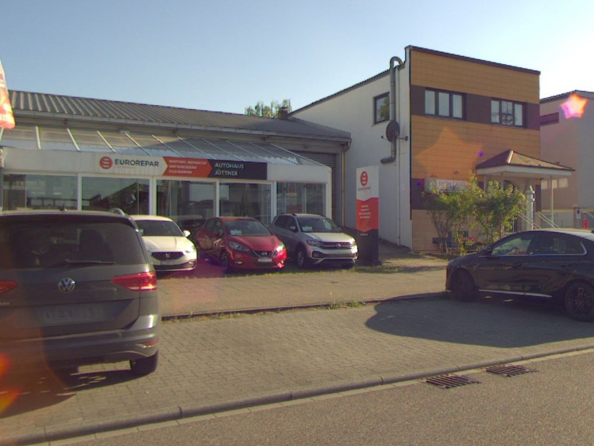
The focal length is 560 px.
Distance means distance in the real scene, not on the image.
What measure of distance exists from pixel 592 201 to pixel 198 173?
26.7 meters

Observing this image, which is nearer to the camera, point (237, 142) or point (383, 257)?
point (383, 257)

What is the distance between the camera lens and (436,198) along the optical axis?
2165 cm

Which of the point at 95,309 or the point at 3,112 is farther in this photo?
the point at 3,112

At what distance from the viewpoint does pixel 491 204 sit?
62.8 ft

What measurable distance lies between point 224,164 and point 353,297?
9.92m

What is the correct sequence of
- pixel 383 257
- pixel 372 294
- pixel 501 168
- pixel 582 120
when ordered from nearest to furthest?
pixel 372 294, pixel 383 257, pixel 501 168, pixel 582 120

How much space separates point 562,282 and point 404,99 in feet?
53.1

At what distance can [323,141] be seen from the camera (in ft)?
94.2

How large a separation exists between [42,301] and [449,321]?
597 centimetres

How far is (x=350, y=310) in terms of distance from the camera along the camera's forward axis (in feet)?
32.5

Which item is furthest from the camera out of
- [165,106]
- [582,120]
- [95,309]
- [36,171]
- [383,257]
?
[582,120]

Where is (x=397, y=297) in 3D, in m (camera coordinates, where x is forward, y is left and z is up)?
(11.12, -2.03, -1.43)

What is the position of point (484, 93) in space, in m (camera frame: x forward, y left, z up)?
(25.88, -8.97, 5.95)

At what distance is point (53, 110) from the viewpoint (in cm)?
2299

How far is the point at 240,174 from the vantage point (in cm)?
1991

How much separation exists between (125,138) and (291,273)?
12430mm

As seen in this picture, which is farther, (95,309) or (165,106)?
(165,106)

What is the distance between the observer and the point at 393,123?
961 inches

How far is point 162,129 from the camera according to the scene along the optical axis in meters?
25.4

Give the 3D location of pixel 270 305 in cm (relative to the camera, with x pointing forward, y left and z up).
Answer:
(1005, 44, -140)

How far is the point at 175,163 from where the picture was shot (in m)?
18.9

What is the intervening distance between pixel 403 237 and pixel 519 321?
1557cm
